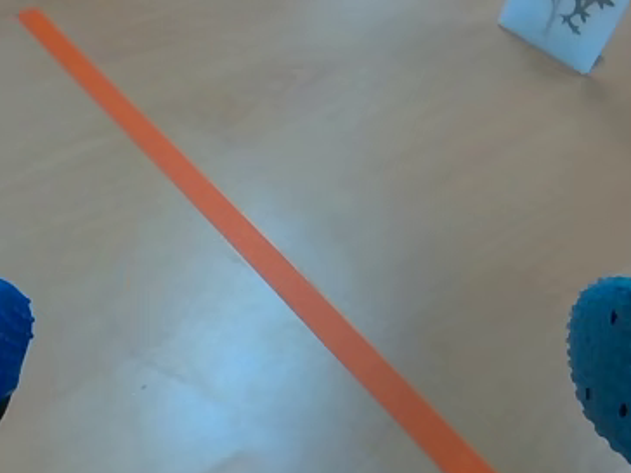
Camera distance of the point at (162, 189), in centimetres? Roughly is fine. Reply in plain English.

Somewhere near 41 cm.

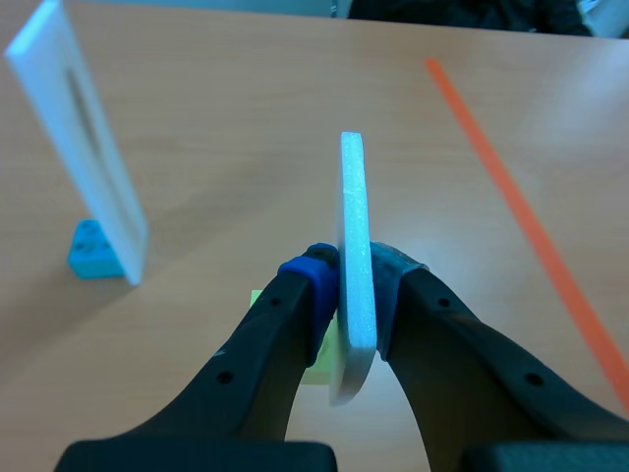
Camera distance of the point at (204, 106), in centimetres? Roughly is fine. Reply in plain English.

Somewhere near 35 cm.

